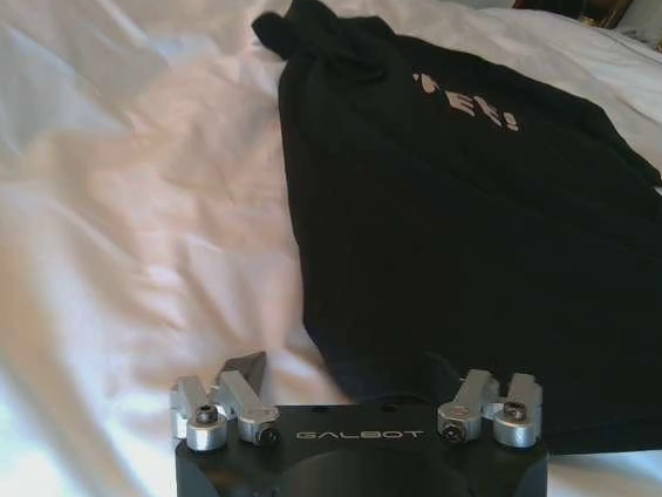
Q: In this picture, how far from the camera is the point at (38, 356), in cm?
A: 18.4
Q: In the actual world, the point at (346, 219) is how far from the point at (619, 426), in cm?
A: 19.6
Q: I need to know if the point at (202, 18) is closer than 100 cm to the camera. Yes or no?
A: Yes.
